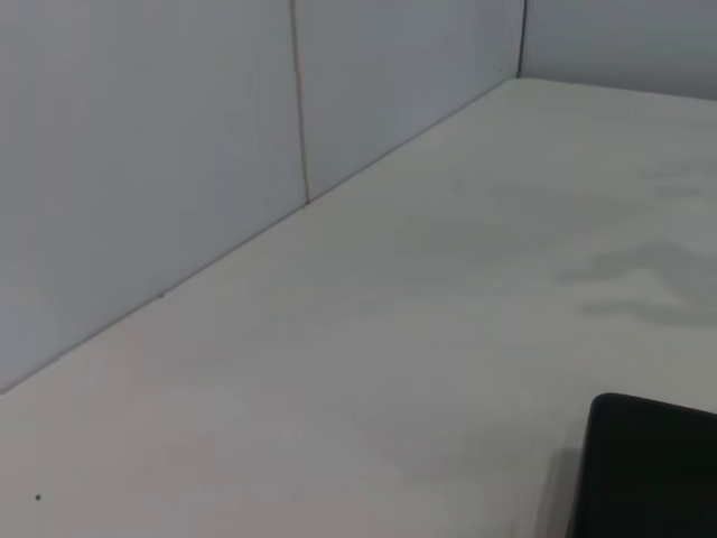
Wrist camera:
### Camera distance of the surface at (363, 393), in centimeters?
Approximately 31.2 centimeters.

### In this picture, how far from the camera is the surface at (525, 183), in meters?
Approximately 0.483 meters.

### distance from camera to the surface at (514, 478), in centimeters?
Approximately 26.8 centimeters.

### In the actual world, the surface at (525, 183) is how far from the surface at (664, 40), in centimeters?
Approximately 28.9 centimeters.

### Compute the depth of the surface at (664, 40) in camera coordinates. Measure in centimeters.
Approximately 65.3 centimeters.

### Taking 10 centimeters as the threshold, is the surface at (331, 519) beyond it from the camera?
Yes.

